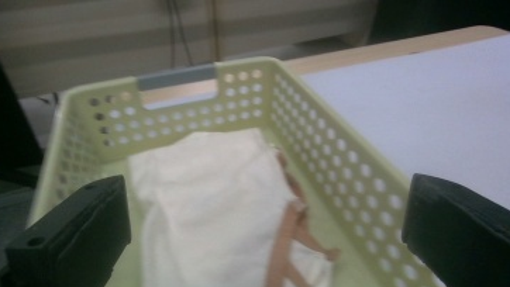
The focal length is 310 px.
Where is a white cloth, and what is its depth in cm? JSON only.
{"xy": [210, 185], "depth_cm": 27.8}
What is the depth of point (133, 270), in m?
0.236
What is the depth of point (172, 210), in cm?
25.5
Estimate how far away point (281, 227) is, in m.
0.239
